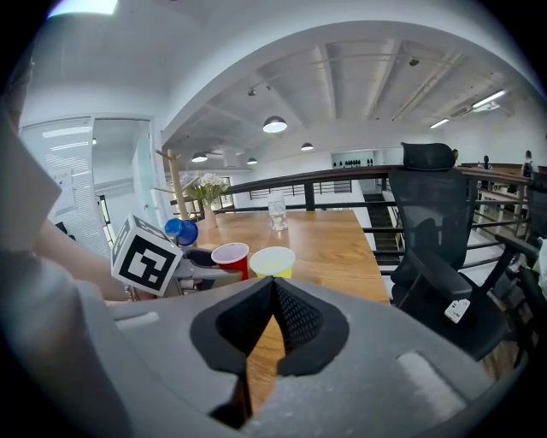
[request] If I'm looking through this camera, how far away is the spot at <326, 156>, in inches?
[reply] Somewhere near 219.9 in.
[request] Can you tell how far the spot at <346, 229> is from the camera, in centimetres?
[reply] It's 42.6 cm away.
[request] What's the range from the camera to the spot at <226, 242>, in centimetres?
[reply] 47.5 cm.
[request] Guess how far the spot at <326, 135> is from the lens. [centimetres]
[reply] 514.5 cm from the camera.
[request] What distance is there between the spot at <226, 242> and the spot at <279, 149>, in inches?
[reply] About 261.2 in, straight-line.
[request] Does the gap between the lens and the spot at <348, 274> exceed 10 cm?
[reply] yes
